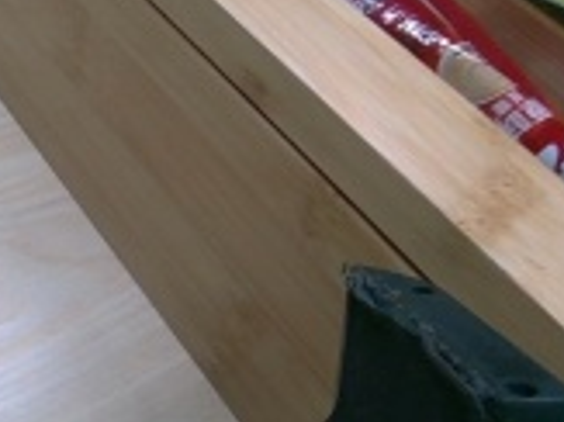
Tell me the distance from the camera to the spot at (60, 247). Measure in centimeters. Reply in plain English.
From the lens, the spot at (60, 247) is about 19.8 cm away.
Give me the range from the camera to the spot at (185, 264). Measure in centimeters. Reply in plain English.
The estimated depth of the spot at (185, 264) from the camera is 17.7 cm.
closer to camera: the spot at (8, 406) or the spot at (531, 396)? Reply in plain English.
From the camera's viewpoint, the closer of the spot at (8, 406) and the spot at (531, 396) is the spot at (531, 396).
